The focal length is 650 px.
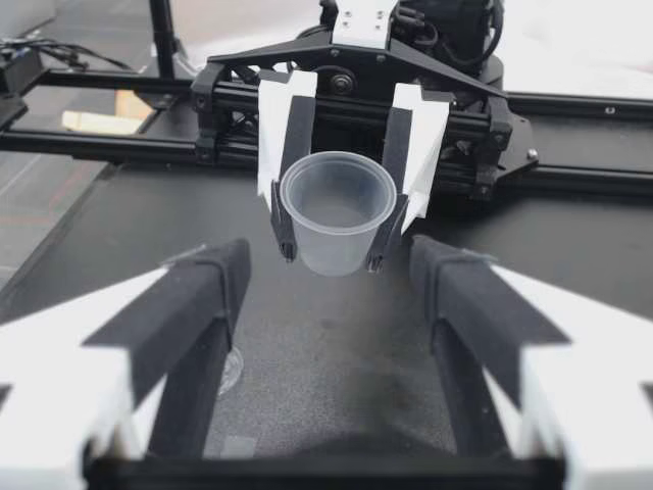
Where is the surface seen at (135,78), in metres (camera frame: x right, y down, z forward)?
(-0.241, -0.226, 0.832)

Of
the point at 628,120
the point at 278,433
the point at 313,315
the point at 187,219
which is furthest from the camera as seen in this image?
the point at 628,120

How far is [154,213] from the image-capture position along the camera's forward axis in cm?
60.4

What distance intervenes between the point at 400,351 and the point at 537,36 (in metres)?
0.67

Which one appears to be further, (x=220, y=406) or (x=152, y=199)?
(x=152, y=199)

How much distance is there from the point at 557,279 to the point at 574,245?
0.06m

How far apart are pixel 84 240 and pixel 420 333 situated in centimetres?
30.3

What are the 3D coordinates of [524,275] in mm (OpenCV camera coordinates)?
(165, 17, 532)

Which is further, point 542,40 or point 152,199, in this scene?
point 542,40

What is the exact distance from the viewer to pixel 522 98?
0.77 meters

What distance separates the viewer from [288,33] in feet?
2.86

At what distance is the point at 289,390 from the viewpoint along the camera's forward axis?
1.388 feet

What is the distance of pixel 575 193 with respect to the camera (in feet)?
2.10

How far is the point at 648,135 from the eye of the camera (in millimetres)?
741

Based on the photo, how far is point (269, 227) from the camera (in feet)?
1.92

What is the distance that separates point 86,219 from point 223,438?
29.5cm

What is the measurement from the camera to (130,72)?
847mm

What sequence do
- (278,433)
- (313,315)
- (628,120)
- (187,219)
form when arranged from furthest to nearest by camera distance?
1. (628,120)
2. (187,219)
3. (313,315)
4. (278,433)

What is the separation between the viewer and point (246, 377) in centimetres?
43.2

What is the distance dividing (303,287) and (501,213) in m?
0.22

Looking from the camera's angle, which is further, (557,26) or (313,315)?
(557,26)

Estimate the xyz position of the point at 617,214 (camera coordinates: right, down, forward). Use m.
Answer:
(0.276, -0.037, 0.610)

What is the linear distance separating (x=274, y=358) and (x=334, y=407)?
0.194 ft
